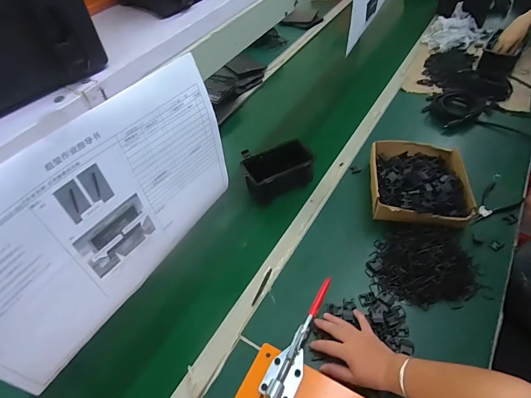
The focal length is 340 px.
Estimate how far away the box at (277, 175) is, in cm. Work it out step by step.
Endpoints: (245, 179), (314, 160)
True size ≈ 18.9 cm
Size in the image = sqrt((314 - 245)^2 + (179 - 160)^2) = 72 px
Distance = focal length * true size / size in the image = 340 * 18.9 / 72 = 89.2 cm
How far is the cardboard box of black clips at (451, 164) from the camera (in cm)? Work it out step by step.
Endpoints: (370, 184), (470, 184)
True size ≈ 24.0 cm
Size in the image = 470 - 370 = 100 px
Distance = focal length * true size / size in the image = 340 * 24.0 / 100 = 81.6 cm
